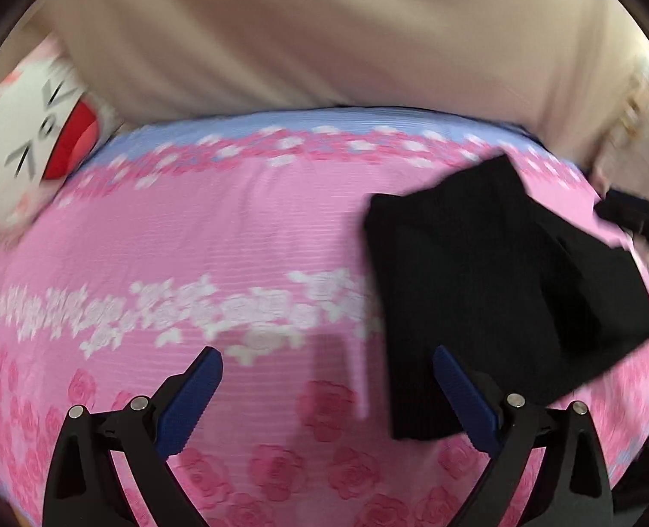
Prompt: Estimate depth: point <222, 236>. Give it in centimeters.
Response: 23.8 cm

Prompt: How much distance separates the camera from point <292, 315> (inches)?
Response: 7.5 in

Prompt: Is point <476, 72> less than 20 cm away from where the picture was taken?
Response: No

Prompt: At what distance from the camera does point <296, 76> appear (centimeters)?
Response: 36.7 cm

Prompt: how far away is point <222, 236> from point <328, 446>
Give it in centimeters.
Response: 19.9 cm

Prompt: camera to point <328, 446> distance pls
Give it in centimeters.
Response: 13.0 cm

